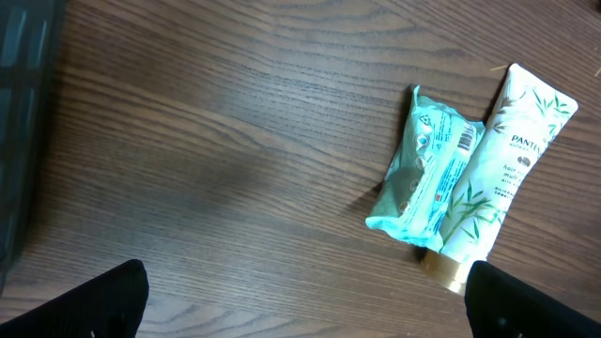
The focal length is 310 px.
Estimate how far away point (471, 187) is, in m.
0.265
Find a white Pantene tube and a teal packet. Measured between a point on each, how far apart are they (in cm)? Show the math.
White Pantene tube: at (532, 111), depth ≈ 27.5 cm
Teal packet: at (441, 136), depth ≈ 24.6 cm
Difference across the image ≈ 10.1 cm
Depth difference = 27.5 - 24.6 = 2.9 cm
Total distance = √(difference across the image² + depth difference²) = √(10.1² + 2.9²) = 10.5 cm
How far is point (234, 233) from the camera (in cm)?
25.4
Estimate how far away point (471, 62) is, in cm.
27.0
